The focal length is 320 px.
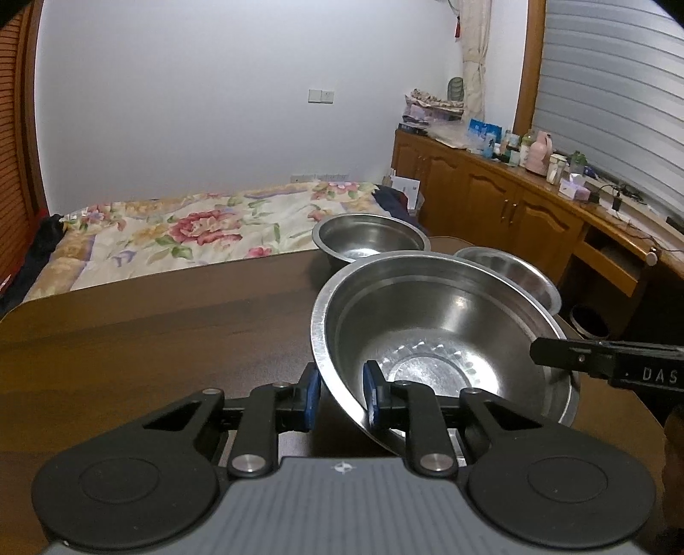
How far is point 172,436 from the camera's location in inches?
2.51

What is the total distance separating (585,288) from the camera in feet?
3.909

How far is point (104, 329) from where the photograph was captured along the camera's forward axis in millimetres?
233

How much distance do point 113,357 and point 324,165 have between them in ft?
6.578

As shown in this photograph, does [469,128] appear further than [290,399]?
Yes

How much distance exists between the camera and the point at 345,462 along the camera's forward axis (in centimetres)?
6.2

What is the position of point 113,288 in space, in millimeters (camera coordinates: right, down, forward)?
(-257, -9, 280)

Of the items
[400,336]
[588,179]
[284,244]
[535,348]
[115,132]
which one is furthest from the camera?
[115,132]

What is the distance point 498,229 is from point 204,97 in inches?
68.85

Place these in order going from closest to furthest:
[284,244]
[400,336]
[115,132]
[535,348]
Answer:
[535,348]
[400,336]
[284,244]
[115,132]

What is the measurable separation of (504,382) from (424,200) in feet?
6.036

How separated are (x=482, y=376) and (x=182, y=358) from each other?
8.90 inches

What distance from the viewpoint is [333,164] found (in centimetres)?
200.8

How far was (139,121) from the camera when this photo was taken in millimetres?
1339

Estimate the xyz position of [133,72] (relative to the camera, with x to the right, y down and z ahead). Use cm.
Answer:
(-120.7, -126.6, 114.1)

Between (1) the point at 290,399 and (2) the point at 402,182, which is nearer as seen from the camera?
(1) the point at 290,399

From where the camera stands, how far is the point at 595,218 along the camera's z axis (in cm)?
88.9

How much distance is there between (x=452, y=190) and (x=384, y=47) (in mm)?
1101

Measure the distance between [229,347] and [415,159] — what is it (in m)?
1.948

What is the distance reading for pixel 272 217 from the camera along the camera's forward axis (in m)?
1.082

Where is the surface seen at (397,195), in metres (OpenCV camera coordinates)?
(0.221, -0.450, 1.355)

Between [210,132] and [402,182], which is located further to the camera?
[402,182]

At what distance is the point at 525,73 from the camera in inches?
50.44
